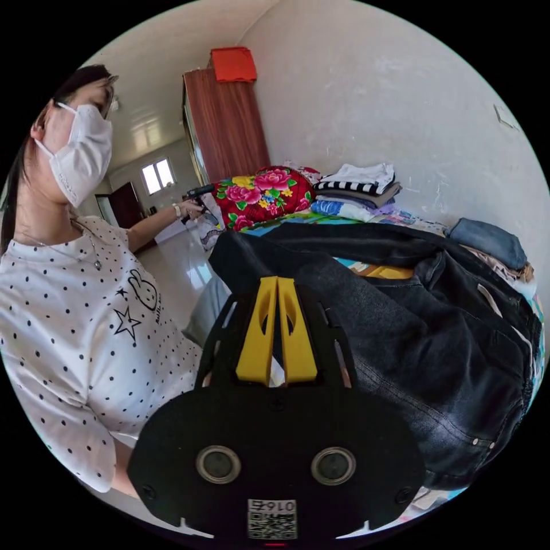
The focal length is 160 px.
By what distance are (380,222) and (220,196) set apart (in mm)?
1289

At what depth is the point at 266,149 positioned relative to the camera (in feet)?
6.200

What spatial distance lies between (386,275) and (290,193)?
3.801 feet

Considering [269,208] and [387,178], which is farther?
[269,208]

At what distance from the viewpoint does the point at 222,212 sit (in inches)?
46.41

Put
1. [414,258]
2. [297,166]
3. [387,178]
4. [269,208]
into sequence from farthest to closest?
[297,166] > [269,208] > [387,178] > [414,258]

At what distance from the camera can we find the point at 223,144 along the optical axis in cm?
157.7

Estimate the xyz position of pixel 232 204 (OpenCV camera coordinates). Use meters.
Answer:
(-0.342, -0.611, 1.210)

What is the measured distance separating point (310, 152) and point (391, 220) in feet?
3.871

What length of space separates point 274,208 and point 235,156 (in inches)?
49.28

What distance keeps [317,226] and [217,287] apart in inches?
28.58

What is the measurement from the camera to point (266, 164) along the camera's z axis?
2.001 m

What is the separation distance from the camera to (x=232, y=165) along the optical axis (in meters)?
1.785

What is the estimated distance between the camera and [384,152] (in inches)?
33.87

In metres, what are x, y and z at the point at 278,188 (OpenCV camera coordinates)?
(0.043, -0.820, 1.332)

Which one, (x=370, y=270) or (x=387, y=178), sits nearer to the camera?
(x=370, y=270)

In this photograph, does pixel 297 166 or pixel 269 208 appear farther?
pixel 297 166

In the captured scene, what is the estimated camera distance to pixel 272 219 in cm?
128.2

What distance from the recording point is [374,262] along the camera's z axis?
55.2cm

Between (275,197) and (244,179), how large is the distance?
0.452 m

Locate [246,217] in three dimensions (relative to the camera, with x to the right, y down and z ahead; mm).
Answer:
(-216, -481, 1206)

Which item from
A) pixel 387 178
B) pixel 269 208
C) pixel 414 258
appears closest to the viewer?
pixel 414 258

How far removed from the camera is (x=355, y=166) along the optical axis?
1150 millimetres
